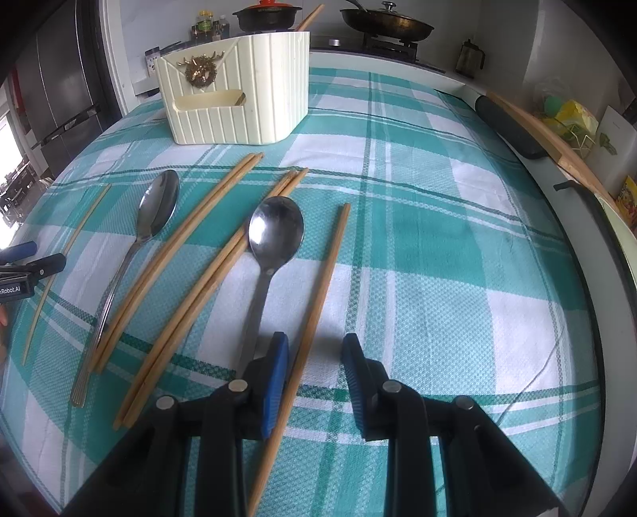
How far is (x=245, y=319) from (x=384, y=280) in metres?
0.086

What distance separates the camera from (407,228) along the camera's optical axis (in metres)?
0.171

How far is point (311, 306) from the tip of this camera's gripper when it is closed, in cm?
2.1

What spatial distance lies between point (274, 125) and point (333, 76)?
369 millimetres

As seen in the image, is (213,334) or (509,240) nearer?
(213,334)

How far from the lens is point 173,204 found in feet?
0.555

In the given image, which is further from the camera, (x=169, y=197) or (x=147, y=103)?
(x=147, y=103)

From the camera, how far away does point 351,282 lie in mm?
146

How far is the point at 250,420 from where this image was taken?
0.062m

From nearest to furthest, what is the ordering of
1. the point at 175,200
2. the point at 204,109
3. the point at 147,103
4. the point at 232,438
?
1. the point at 232,438
2. the point at 175,200
3. the point at 204,109
4. the point at 147,103

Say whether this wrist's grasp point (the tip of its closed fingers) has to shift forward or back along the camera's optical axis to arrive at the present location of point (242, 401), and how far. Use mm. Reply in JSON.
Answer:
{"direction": "back", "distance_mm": 63}

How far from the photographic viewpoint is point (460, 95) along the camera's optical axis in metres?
0.426

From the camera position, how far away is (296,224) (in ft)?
0.488

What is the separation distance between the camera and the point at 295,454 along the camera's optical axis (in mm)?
95

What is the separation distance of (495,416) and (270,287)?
6.39 inches

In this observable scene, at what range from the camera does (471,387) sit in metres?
0.110

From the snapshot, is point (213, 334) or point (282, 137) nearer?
point (213, 334)

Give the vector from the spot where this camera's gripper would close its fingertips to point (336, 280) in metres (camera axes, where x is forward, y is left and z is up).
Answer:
(0.018, -0.012, 0.033)

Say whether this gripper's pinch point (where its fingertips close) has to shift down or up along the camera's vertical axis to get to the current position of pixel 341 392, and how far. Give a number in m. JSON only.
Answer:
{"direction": "down", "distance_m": 0.023}

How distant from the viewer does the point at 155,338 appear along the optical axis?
4.81 inches

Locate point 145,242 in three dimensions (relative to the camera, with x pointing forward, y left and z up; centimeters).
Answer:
(16.0, 13.5, 2.6)

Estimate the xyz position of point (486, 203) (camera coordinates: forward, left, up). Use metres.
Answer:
(0.196, -0.175, 0.073)

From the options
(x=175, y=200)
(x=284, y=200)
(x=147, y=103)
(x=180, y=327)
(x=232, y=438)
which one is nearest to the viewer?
(x=232, y=438)

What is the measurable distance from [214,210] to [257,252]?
64mm

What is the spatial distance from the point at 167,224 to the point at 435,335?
0.688ft

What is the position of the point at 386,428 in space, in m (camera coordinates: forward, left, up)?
(0.061, -0.022, -0.047)

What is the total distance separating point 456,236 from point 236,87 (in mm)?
240
